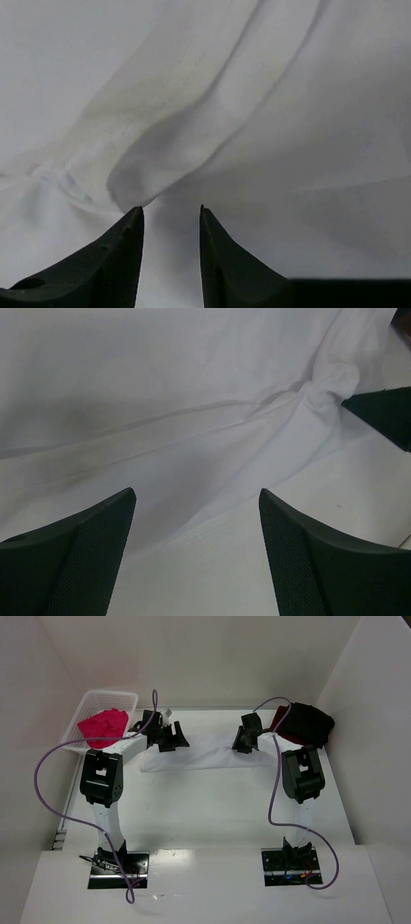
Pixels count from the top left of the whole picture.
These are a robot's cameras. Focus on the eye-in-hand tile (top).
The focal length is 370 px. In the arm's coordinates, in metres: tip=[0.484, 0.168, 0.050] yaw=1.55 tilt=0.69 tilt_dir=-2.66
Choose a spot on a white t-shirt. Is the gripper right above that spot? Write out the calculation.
White t-shirt: pixel (186, 87)
Where the gripper would land: (197, 193)
Error right in the picture ≈ -0.005 m
Error up in the picture ≈ 0.049 m
Picture right, in the arm's axes = (cos(yaw), sin(yaw)) = (cos(1.55), sin(1.55)) = (0.021, 1.000)
Picture up, in the arm's axes = (-sin(yaw), cos(yaw)) = (-1.000, 0.021)
Move = error right × picture right + error up × picture up = -0.005 × (0.021, 1.000) + 0.049 × (-1.000, 0.021) = (-0.049, -0.004) m
Goal = tip + move = (0.484, 0.168) + (-0.049, -0.004) = (0.435, 0.164) m
Distance to move = √((-0.049)² + (-0.004)²) = 0.049 m
Lined up (within 0.02 m)? 0.049 ≥ 0.02, so no
